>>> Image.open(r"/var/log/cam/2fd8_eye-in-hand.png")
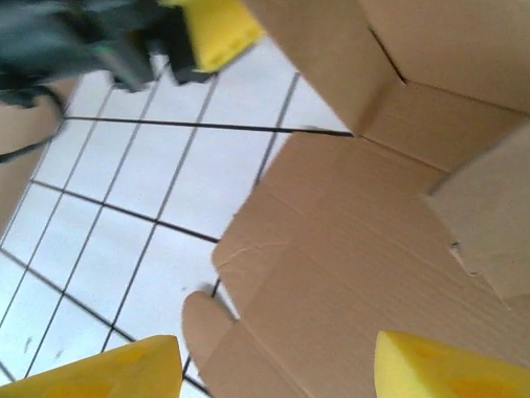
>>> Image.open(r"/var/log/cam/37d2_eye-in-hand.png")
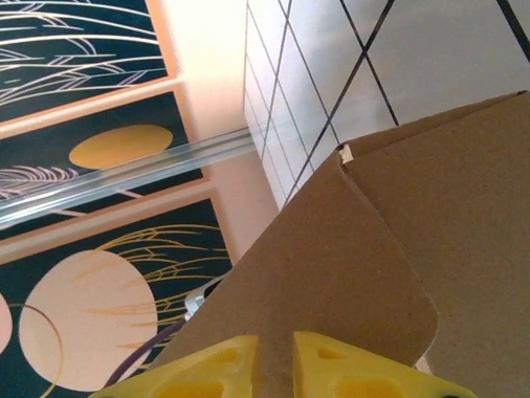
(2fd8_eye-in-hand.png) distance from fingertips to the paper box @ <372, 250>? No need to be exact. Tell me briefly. The paper box @ <372, 250> lies roughly 17 centimeters from the fingertips.
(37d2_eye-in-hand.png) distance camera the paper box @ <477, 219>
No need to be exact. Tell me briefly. Relative to the camera, the paper box @ <477, 219> sits at a depth of 11 centimeters.
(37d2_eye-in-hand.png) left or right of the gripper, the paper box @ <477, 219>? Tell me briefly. Aligning the TCP with the paper box @ <477, 219> requires a shift to the right.
